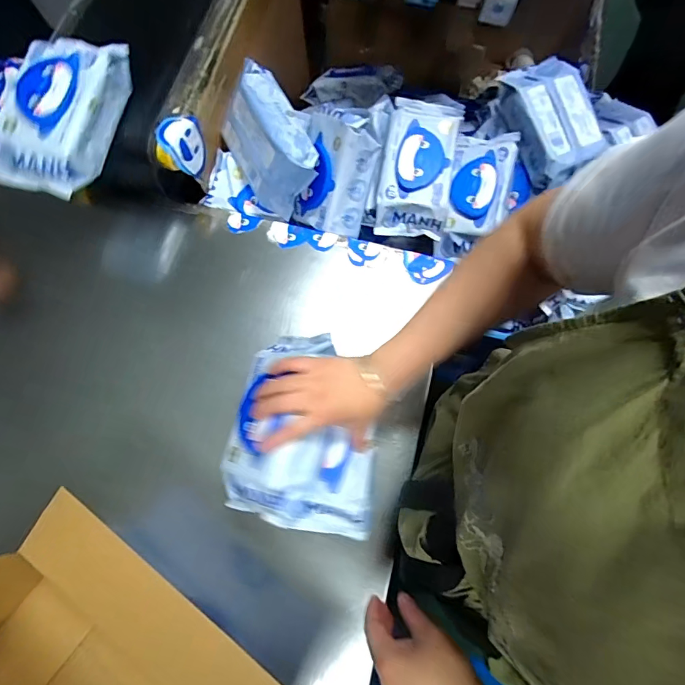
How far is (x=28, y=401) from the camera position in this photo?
0.81 meters

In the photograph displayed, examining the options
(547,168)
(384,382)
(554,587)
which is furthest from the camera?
(547,168)

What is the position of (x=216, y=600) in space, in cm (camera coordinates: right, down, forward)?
(-19.4, 39.8, 62.0)

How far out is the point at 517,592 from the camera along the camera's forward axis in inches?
9.15

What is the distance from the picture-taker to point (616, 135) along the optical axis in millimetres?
815

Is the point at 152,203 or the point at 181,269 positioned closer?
the point at 181,269

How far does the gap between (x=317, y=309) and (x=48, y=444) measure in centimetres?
60.6

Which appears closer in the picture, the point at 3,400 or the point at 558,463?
the point at 558,463

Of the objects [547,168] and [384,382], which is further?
[547,168]

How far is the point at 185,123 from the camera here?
2.090 feet

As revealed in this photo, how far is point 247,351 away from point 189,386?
105 mm

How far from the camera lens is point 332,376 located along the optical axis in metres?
0.44

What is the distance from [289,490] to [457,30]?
3.920ft

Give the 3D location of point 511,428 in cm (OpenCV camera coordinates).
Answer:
(9.8, 5.1, 24.6)

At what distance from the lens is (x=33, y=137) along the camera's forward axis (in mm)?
548

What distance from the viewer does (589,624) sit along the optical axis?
0.602 feet

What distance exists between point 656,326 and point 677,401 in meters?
0.03

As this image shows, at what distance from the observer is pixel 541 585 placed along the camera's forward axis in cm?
21.0

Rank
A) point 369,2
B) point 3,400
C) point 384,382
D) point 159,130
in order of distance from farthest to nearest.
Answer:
point 369,2 > point 3,400 > point 159,130 > point 384,382

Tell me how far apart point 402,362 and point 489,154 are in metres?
0.47

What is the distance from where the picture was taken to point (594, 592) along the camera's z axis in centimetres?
18.3

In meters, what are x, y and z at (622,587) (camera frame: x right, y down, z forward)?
(0.118, 0.104, 0.176)

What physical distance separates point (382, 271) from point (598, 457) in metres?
0.52
